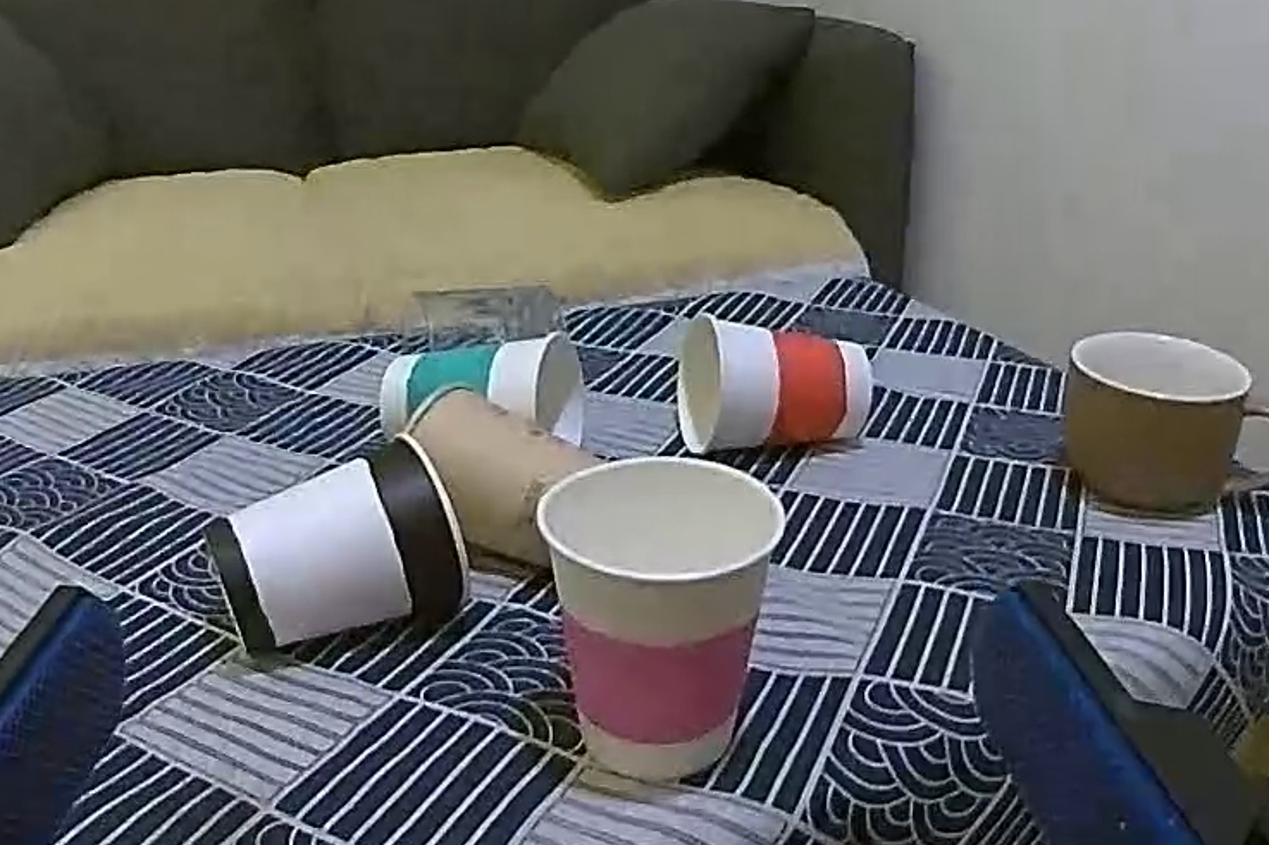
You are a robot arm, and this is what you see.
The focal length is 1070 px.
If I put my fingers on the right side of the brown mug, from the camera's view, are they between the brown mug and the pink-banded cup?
no

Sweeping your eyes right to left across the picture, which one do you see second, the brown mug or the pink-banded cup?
the pink-banded cup

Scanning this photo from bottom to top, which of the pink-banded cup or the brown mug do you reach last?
the brown mug

